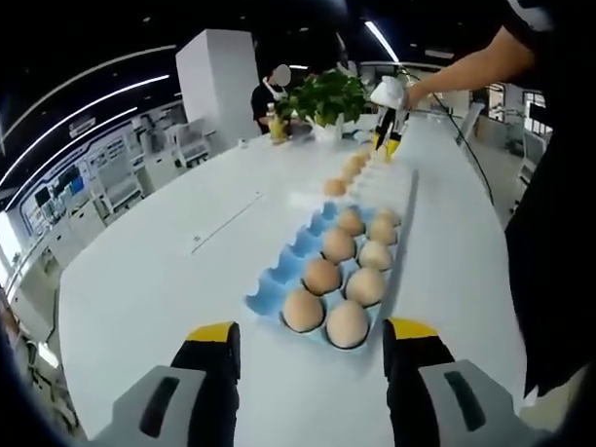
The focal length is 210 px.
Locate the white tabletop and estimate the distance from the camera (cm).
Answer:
(145, 281), 30.8 cm

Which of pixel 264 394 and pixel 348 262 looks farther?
pixel 348 262

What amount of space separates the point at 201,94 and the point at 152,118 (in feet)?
9.077

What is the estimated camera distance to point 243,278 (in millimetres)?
291

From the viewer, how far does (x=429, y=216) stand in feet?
1.091

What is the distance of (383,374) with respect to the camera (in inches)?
5.88

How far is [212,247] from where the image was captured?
363 millimetres

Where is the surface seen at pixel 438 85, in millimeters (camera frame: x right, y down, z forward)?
(328, -332, 319)

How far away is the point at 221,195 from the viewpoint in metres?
0.553

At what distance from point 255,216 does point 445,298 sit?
37.1 cm

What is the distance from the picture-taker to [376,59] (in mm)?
3907

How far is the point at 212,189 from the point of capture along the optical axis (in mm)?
606

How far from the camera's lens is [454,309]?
182mm

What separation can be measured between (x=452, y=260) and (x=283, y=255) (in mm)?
250

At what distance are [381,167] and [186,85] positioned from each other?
12.277 feet

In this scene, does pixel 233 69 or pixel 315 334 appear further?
pixel 233 69

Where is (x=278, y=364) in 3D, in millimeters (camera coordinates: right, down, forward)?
(-23, 148, 180)

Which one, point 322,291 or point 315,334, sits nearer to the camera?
point 315,334
